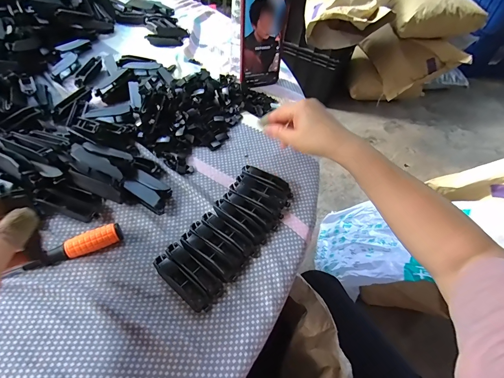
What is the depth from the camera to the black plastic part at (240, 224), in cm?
34.7
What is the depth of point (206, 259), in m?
0.31
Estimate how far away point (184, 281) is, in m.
0.29
